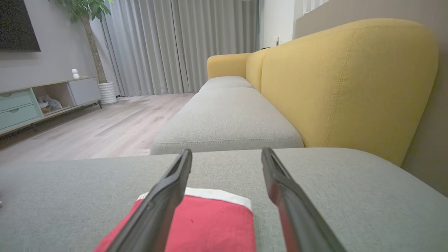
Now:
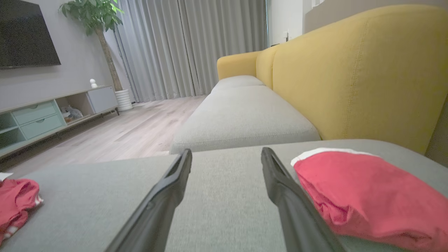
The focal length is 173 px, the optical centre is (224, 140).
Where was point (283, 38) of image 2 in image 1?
[273, 42]
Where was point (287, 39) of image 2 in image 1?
[277, 43]
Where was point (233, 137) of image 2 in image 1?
[218, 139]
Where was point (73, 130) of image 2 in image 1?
[50, 121]
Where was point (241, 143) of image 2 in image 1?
[225, 146]
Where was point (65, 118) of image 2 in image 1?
[43, 109]
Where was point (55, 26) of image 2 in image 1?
[37, 10]
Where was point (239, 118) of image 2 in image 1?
[224, 120]
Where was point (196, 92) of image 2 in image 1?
[184, 90]
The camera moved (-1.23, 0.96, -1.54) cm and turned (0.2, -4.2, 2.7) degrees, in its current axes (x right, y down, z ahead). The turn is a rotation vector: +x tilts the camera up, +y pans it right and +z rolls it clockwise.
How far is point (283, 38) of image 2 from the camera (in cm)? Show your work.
In image 1: (273, 42)
Lens distortion: small
With the camera's turn undone = (273, 42) rotated by (-0.2, 4.2, -2.7) degrees = (282, 38)
Shift in x = 282 - 283 = -1 px, too small to triangulate
Estimated depth: about 210.6 cm
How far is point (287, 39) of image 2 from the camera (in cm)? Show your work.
In image 1: (277, 43)
Lens distortion: small
With the camera's turn undone = (277, 43) rotated by (-0.2, 4.2, -2.7) degrees = (286, 39)
Shift in x = 286 - 287 = -1 px, too small to triangulate
Estimated depth: about 197.2 cm
